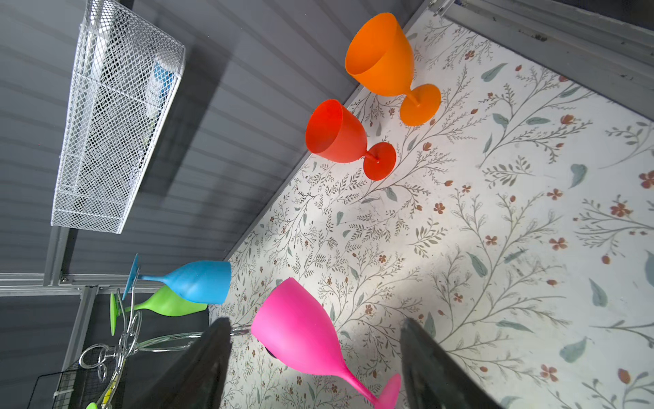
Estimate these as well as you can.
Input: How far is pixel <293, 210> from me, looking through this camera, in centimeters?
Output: 64.8 centimeters
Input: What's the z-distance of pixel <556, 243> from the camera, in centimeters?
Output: 26.5 centimeters
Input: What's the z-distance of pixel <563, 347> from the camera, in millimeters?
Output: 247 millimeters
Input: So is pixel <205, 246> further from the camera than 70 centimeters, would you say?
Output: yep
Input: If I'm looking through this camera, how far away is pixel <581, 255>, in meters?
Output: 0.250 meters
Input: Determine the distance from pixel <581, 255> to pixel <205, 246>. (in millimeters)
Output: 932 millimeters
